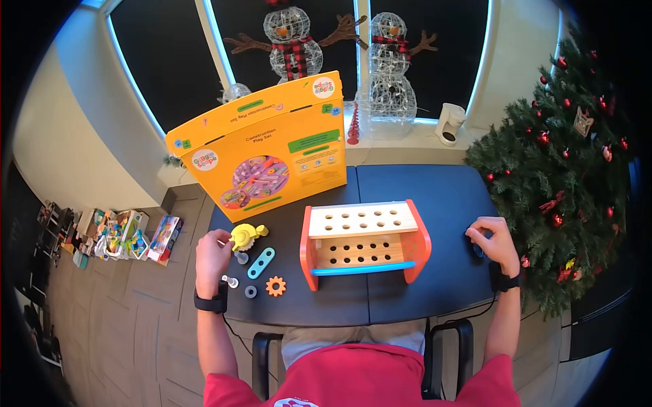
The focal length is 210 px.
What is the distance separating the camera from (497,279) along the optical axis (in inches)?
12.39

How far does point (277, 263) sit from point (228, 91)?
97.2cm

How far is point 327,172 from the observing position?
584 millimetres

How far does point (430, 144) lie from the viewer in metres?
1.219

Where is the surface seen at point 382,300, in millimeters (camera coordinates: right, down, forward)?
(145, 224, 465)

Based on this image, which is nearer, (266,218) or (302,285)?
(302,285)

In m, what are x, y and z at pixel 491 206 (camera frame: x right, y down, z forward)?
(0.604, -0.008, 0.572)

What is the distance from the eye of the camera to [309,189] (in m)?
0.616

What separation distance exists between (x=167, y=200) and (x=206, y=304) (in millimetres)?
1609

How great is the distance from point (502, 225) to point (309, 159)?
47.5 cm

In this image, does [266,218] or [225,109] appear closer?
[225,109]

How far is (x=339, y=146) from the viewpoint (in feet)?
1.704

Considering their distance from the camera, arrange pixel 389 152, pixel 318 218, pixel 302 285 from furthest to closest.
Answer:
pixel 389 152 > pixel 302 285 > pixel 318 218

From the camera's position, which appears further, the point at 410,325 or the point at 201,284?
the point at 410,325

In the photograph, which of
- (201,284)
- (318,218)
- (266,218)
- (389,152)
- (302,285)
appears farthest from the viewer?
(389,152)

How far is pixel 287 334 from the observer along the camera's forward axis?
0.511 meters

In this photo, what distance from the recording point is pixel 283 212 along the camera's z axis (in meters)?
0.624

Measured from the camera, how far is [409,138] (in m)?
1.229

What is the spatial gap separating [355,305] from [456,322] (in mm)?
305

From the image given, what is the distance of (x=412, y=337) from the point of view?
44.7 cm

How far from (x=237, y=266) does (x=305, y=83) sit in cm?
49.0

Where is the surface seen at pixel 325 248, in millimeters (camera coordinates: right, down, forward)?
(4, 101, 533)

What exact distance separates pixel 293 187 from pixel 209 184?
23.8cm
